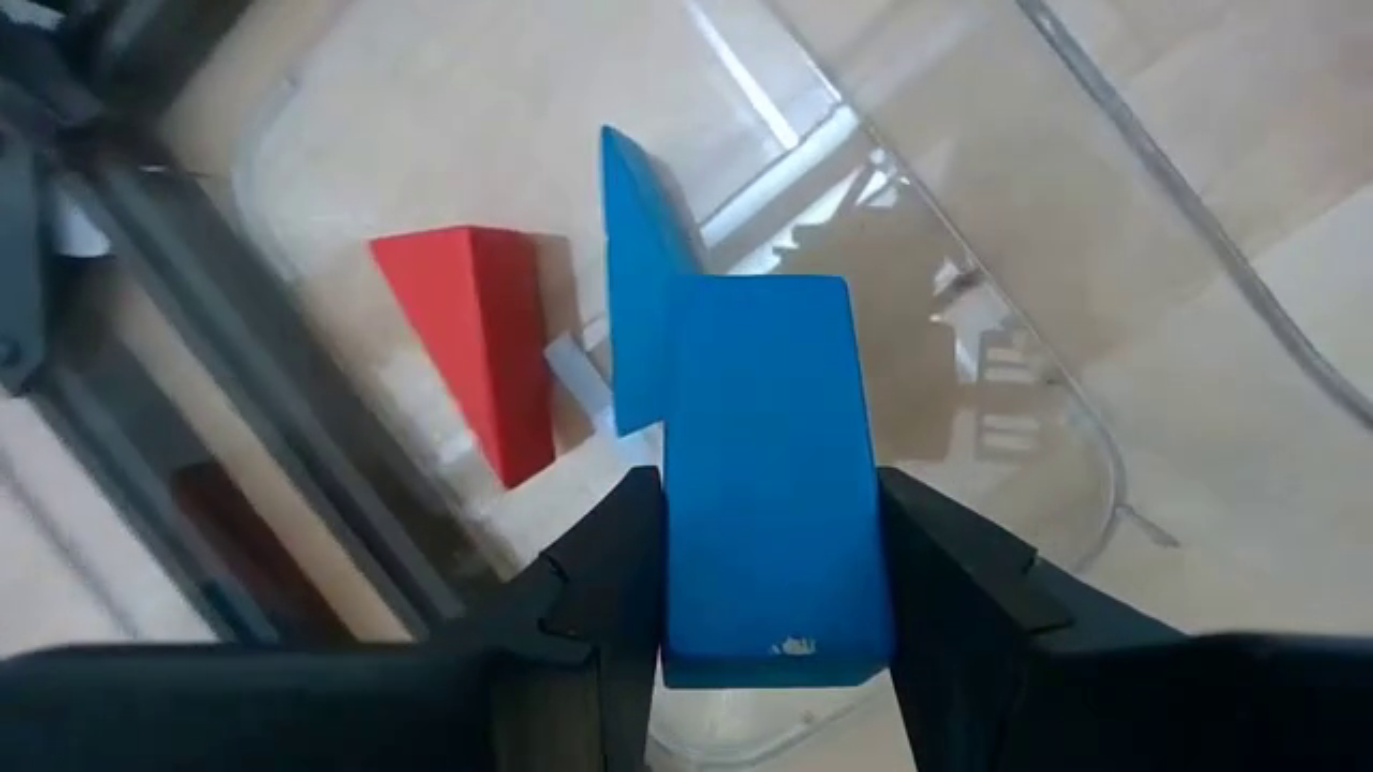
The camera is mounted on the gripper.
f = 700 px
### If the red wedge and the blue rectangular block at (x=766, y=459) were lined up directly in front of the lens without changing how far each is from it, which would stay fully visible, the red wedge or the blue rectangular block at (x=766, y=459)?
The blue rectangular block

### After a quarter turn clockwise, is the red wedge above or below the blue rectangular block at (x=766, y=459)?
Above

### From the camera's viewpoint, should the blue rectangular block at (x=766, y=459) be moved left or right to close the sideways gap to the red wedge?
Left

